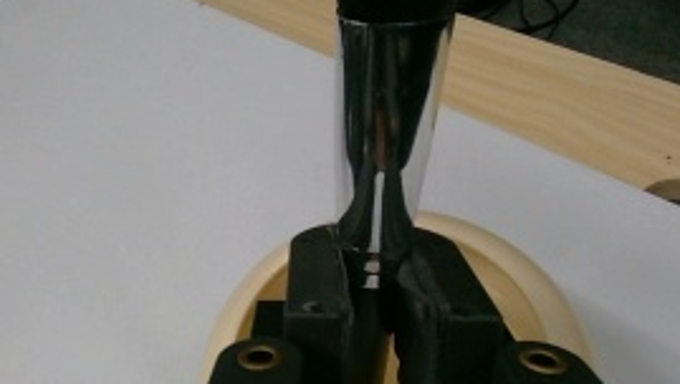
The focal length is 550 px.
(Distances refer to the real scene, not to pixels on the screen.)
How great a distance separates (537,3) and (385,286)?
143.2 centimetres

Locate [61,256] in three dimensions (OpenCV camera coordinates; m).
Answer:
(-0.154, 0.036, 0.295)

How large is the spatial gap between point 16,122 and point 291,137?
0.677 ft

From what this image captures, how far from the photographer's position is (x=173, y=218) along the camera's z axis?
0.973ft

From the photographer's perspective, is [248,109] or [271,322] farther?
[248,109]

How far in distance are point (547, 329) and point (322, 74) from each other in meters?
0.247

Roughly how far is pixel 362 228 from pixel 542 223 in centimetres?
19.1

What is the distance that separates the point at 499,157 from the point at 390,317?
0.210 metres

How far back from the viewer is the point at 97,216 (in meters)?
0.308

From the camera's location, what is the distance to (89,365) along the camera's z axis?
0.824ft

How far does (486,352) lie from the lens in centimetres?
7.2

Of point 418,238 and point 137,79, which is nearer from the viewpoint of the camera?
point 418,238

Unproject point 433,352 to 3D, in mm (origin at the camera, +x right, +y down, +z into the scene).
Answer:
(13, 22, 73)

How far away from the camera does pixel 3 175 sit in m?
0.344

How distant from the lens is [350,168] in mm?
85

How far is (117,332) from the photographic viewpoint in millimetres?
259

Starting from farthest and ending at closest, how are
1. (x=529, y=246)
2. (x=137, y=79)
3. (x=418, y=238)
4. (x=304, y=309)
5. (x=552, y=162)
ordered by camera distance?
(x=137, y=79) → (x=552, y=162) → (x=529, y=246) → (x=418, y=238) → (x=304, y=309)

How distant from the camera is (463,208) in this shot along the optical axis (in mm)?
269

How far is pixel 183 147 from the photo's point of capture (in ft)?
1.079

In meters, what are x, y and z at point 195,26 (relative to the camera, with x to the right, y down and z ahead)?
(-0.105, -0.120, 0.403)

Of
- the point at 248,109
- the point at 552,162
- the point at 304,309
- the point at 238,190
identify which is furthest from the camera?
the point at 248,109

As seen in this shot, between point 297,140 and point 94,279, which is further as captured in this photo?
point 297,140

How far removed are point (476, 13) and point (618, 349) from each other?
1.269 metres
